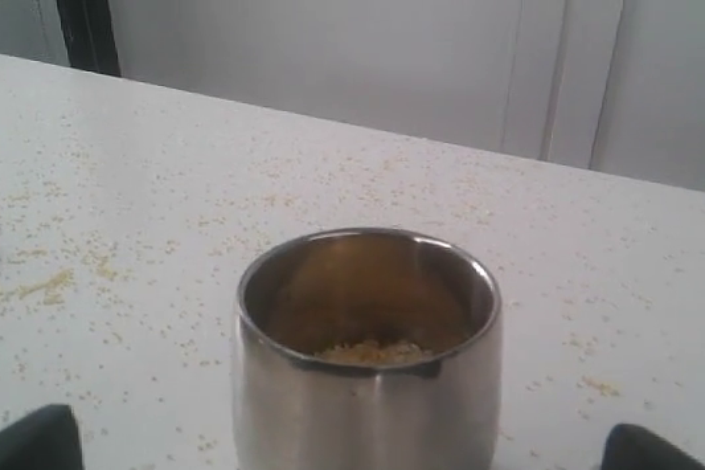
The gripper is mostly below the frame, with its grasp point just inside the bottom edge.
[request] How much space is there between your fingertips and the small steel cup seen at [364, 460]?
[reply] approximately 0.033 m
